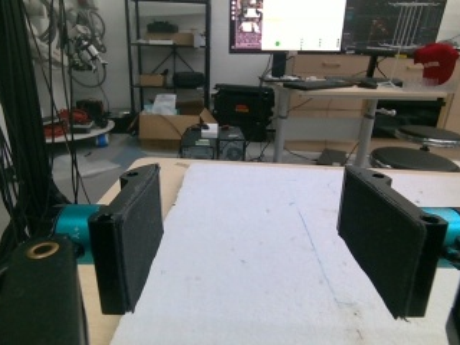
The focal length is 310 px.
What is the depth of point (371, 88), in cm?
158.2
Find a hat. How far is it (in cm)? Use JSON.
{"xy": [437, 56], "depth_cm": 148.3}
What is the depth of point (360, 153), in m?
2.03
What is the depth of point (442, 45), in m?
1.47
